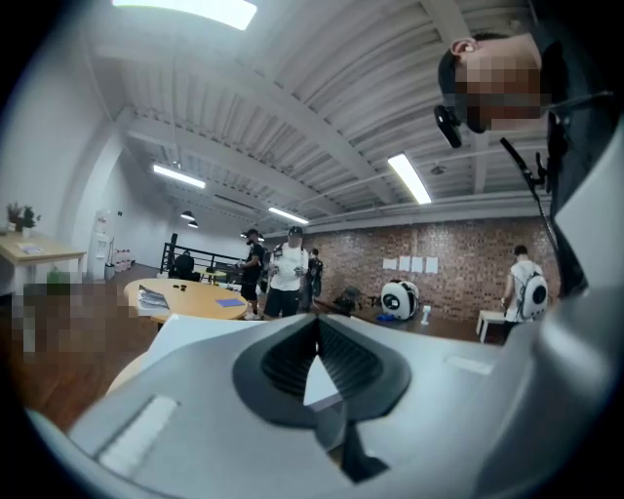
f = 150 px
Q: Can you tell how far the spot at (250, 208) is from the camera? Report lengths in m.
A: About 4.41 m
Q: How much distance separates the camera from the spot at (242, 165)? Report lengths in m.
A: About 2.34 m
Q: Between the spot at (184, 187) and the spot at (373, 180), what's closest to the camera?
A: The spot at (373, 180)
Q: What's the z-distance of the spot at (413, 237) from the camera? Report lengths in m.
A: About 2.67 m
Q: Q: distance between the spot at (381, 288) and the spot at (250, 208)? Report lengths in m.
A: About 4.33 m
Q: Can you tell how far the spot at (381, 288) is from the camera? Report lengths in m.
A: About 2.94 m
